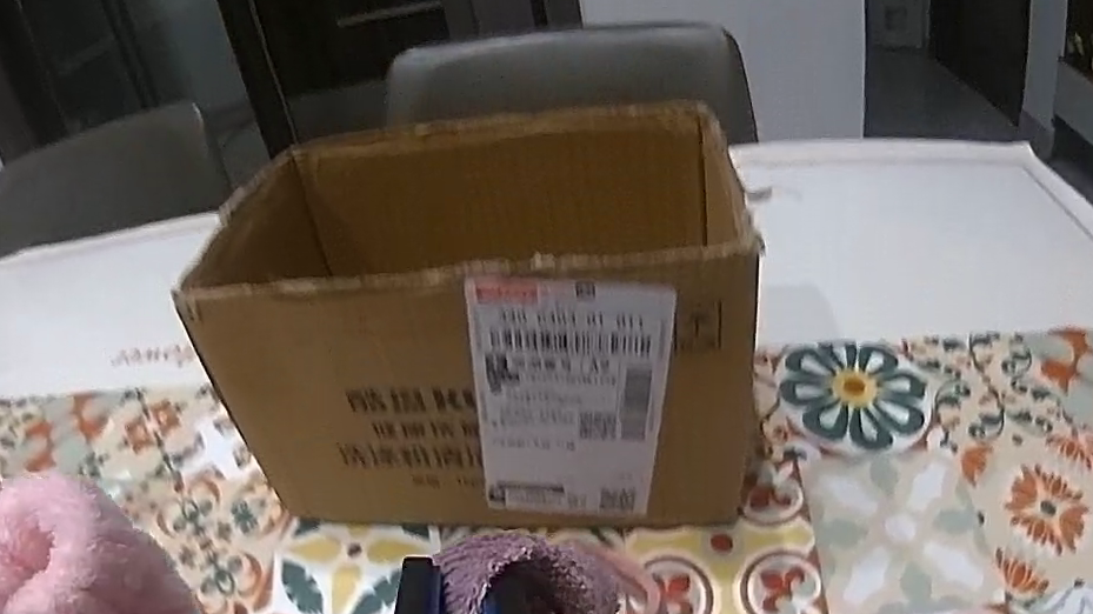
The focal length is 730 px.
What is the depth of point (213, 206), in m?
0.766
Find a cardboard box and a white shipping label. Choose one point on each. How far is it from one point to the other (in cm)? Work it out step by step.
Cardboard box: pixel (441, 321), depth ≈ 26.1 cm
White shipping label: pixel (565, 358), depth ≈ 26.3 cm
Offset in the image plane ≈ 4.7 cm
Depth offset = 26.3 - 26.1 = 0.2 cm
Distance = sqrt(offset in the image plane^2 + depth offset^2) = sqrt(4.7^2 + 0.2^2) = 4.7 cm
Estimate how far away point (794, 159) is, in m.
0.574
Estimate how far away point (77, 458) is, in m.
0.464
